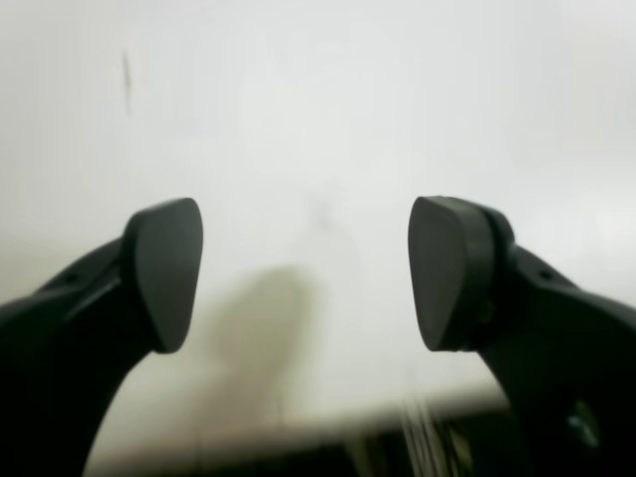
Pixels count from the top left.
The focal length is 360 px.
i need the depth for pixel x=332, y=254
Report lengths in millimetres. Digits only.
147
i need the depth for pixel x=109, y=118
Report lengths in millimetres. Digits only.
168
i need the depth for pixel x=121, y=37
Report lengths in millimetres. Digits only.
176
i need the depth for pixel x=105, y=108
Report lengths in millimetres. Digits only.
170
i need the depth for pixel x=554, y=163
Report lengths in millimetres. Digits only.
157
